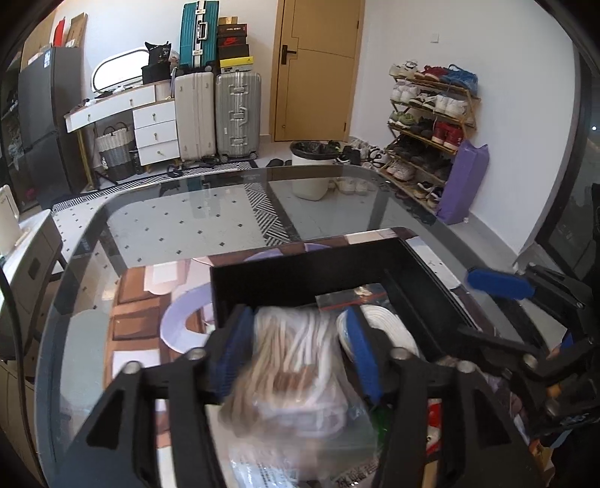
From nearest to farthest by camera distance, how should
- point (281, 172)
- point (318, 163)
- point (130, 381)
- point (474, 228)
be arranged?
1. point (130, 381)
2. point (281, 172)
3. point (318, 163)
4. point (474, 228)

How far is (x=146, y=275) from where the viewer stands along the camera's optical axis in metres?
0.239

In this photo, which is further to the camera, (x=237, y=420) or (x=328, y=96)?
(x=328, y=96)

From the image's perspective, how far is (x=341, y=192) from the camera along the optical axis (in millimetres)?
483

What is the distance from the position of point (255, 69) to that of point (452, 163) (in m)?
1.883

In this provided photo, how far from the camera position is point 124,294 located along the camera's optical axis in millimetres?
211

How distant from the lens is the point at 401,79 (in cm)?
126.8

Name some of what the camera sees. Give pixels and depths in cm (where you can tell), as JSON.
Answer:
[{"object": "clear zip bag", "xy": [349, 297]}, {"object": "black box", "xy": [300, 278], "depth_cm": 19.7}]

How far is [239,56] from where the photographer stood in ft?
4.196

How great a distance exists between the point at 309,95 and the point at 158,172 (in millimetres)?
1653

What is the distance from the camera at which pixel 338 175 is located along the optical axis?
1.823ft

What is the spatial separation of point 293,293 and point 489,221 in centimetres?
164.6

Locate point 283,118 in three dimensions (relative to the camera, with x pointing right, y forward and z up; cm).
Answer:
(-15.9, 210.9, 135.9)

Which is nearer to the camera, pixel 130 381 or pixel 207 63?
pixel 130 381

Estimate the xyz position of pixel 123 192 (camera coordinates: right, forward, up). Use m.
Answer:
(-0.406, 0.407, 0.131)

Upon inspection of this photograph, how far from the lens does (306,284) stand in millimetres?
205

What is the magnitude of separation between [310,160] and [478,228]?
1235 mm

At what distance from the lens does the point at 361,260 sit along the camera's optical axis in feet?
0.688
